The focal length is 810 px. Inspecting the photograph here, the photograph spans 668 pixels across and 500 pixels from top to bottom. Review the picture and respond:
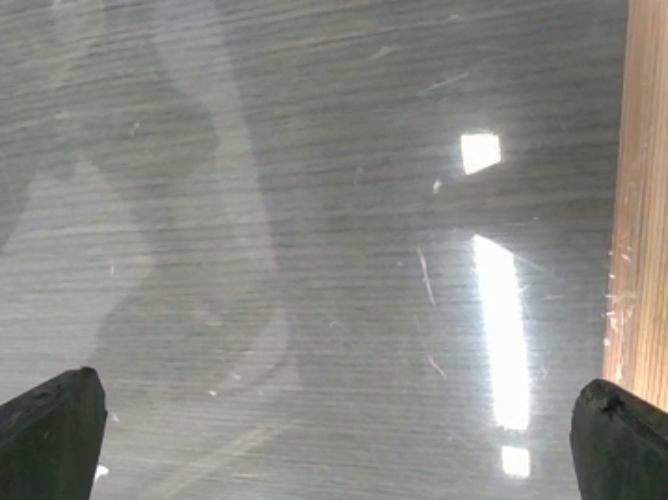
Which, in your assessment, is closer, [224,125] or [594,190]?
[594,190]

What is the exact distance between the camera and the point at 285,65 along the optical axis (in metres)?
0.216

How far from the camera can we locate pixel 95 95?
0.797 feet

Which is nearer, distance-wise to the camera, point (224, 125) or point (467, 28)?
point (467, 28)

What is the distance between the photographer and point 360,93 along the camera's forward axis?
20.9cm

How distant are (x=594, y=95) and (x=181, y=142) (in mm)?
115

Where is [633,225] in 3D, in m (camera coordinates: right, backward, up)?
(0.070, -0.187, 0.006)

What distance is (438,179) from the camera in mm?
207

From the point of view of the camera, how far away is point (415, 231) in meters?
0.213

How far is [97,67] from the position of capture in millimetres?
240

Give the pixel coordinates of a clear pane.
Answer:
[315,123]

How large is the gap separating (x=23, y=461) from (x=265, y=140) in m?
0.128

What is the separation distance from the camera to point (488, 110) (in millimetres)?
197

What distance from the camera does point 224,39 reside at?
22.1 centimetres

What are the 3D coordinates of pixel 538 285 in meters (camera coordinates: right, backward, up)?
(0.052, -0.204, -0.009)

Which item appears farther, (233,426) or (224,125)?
(233,426)

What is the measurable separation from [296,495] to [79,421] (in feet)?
0.435
